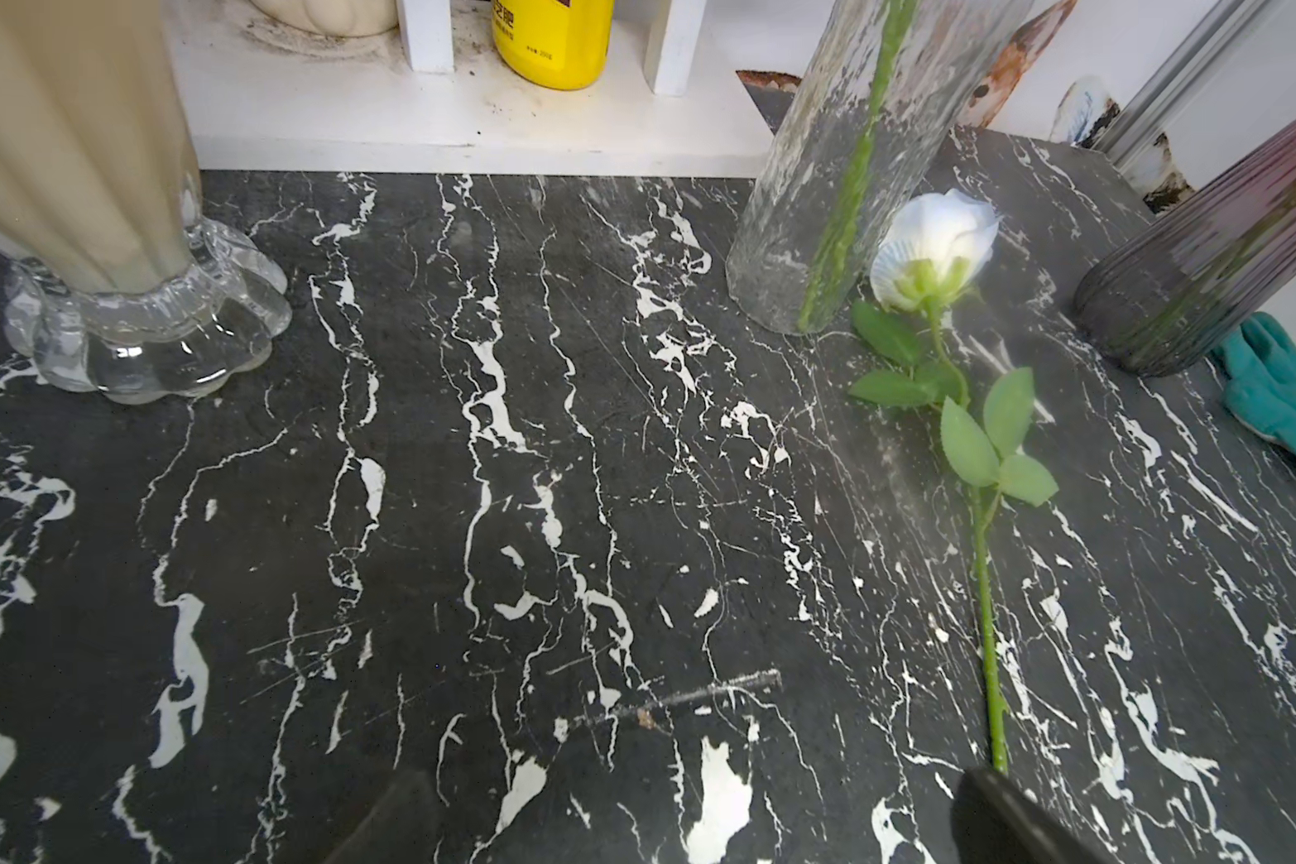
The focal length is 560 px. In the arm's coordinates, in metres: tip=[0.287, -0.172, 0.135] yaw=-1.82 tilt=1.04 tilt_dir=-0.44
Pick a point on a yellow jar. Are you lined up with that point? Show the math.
Yellow jar: pixel (551, 36)
Going straight down, the gripper lands at: (590, 820)
Error right in the image: about -0.068 m
Error up in the image: about 0.384 m
Image right, in the arm's axes = (cos(yaw), sin(yaw)) = (cos(-1.82), sin(-1.82)) = (-0.247, -0.969)
Image up, in the arm's axes = (-sin(yaw), cos(yaw)) = (0.969, -0.247)
Move = error right * image right + error up * image up = -0.068 * (-0.247, -0.969) + 0.384 * (0.969, -0.247) = (0.389, -0.029) m
Goal = tip + move = (0.287, -0.172) + (0.389, -0.029) = (0.676, -0.201) m
Distance to move = sqrt(0.389^2 + (-0.029)^2) = 0.390 m
Lined up (within 0.02 m)? 0.390 >= 0.02, so no
